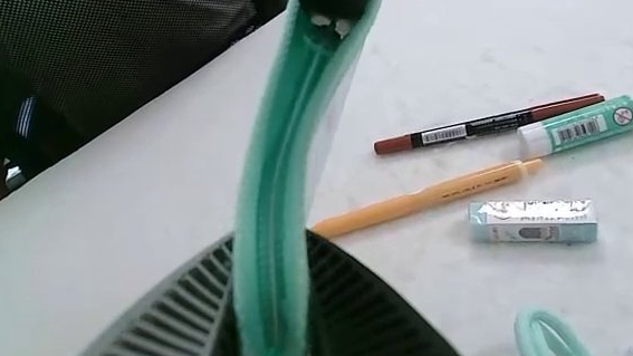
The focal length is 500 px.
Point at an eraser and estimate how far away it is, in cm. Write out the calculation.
Location: (559, 221)
Edge pixels: (532, 200), (533, 241)
Apparent span = sqrt((533 - 532)**2 + (241 - 200)**2) = 41 px
Actual span ~ 2.0 cm
Distance = focal length * actual span / apparent span = 500 * 2.0 / 41 = 24.4 cm
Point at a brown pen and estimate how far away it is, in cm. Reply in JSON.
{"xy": [510, 121], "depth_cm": 30.9}
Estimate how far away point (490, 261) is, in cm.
25.6
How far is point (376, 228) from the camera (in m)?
0.296
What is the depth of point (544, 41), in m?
0.358
